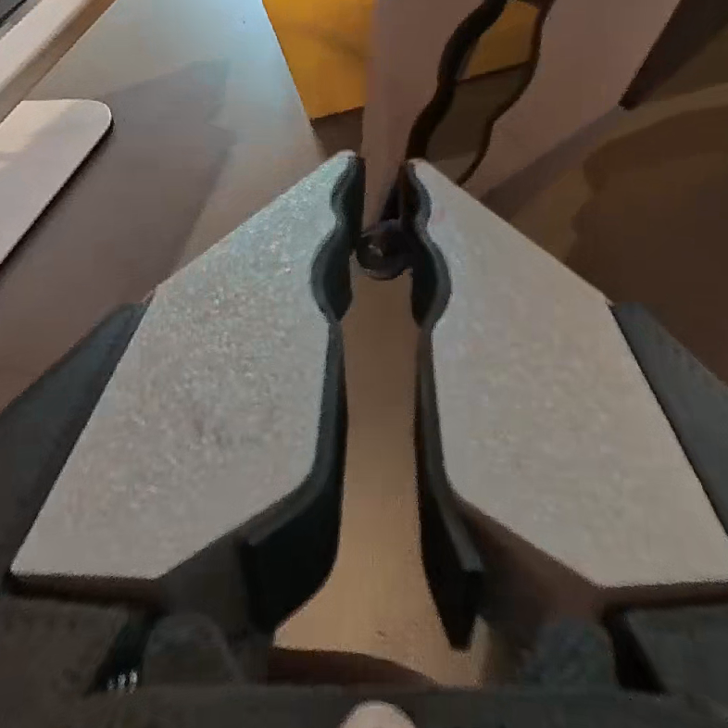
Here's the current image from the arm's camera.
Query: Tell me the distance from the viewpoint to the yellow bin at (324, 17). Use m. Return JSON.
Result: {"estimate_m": 0.288}
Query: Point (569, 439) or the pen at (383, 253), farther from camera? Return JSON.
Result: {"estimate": "pen at (383, 253)"}
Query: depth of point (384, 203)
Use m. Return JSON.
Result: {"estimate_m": 0.173}
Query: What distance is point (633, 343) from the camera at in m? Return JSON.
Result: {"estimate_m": 0.089}
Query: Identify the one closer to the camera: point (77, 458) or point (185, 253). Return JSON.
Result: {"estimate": "point (77, 458)"}
